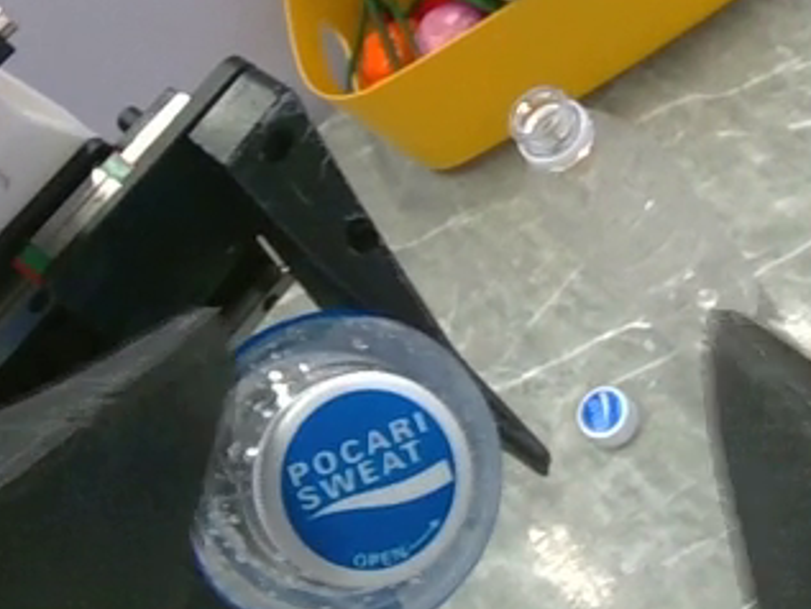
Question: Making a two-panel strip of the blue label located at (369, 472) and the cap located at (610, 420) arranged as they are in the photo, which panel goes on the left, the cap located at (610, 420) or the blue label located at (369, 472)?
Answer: the blue label

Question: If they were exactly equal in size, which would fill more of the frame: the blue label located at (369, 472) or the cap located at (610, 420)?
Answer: the blue label

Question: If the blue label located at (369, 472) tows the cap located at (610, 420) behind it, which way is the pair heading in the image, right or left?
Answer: left

